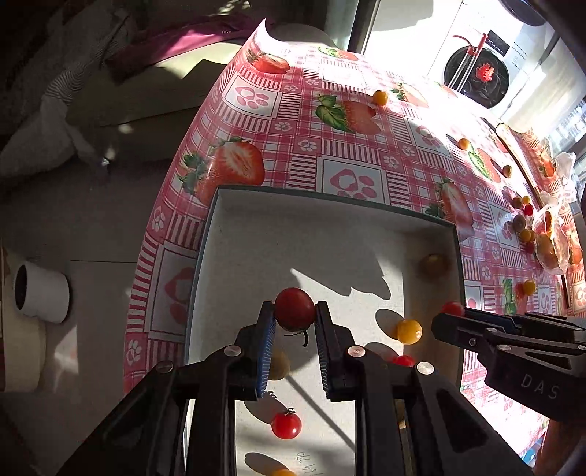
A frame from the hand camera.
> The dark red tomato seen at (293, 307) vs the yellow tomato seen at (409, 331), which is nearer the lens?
the dark red tomato
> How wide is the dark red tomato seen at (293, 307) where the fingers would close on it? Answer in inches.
~0.8 inches
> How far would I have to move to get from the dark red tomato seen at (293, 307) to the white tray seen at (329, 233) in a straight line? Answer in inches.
~3.8 inches
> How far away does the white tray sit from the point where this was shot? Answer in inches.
~7.5 inches
